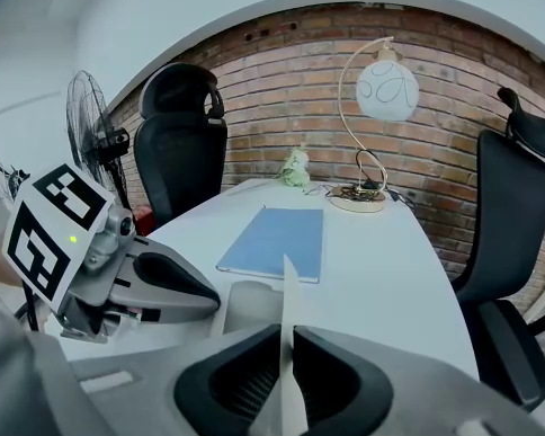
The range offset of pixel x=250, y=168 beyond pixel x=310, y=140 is 168 millimetres.
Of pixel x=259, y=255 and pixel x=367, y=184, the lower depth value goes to pixel x=259, y=255.
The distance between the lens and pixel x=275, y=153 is 726 millimetres.
